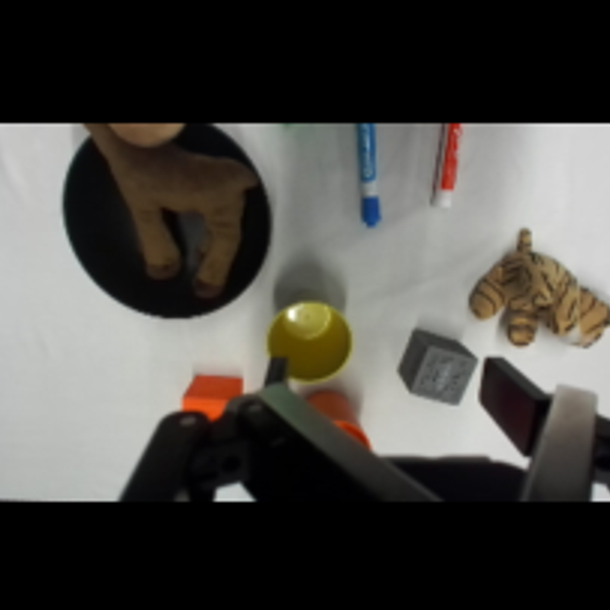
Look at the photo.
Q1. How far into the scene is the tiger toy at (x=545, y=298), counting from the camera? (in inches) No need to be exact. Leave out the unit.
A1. 14

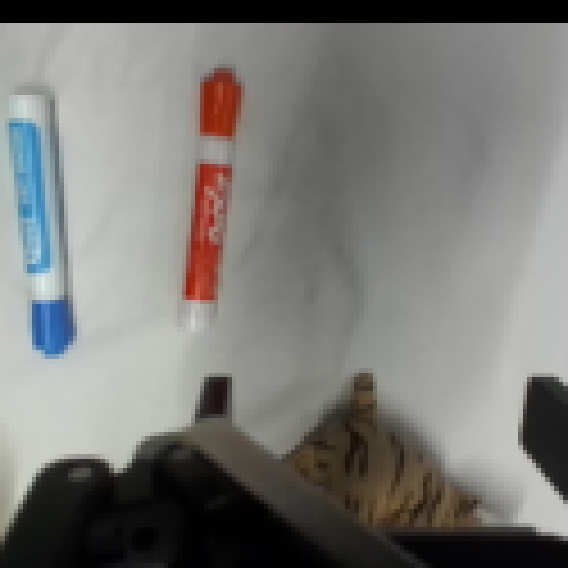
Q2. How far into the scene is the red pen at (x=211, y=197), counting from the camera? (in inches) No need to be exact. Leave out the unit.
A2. 10

